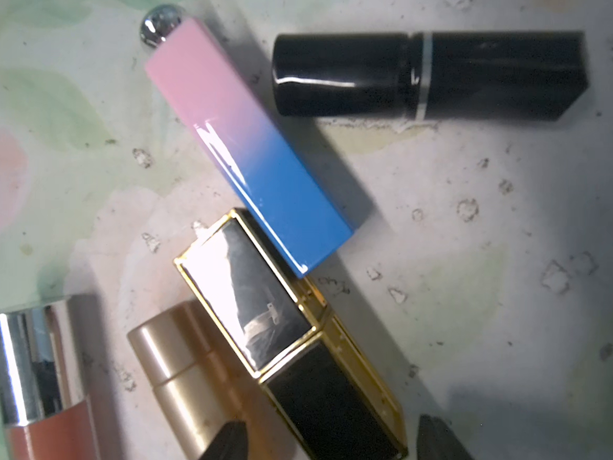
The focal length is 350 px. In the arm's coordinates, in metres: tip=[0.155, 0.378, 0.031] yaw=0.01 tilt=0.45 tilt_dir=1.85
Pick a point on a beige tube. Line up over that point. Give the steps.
Beige tube: at (205, 393)
Going straight down, the gripper lands at: (324, 433)
Gap right in the image ≈ -0.034 m
Gap up in the image ≈ 0.007 m
Image right, in the arm's axes = (cos(yaw), sin(yaw)) = (cos(0.01), sin(0.01)) = (1.000, 0.010)
Image up, in the arm's axes = (-sin(yaw), cos(yaw)) = (-0.010, 1.000)
Move = gap right · image right + gap up · image up = -0.034 · (1.000, 0.010) + 0.007 · (-0.010, 1.000) = (-0.034, 0.007) m
Goal = tip + move = (0.155, 0.378) + (-0.034, 0.007) = (0.121, 0.385) m
Distance to move = √((-0.034)² + 0.007²) = 0.035 m
Already lined up (within 0.02 m)? 0.035 ≥ 0.02, so no
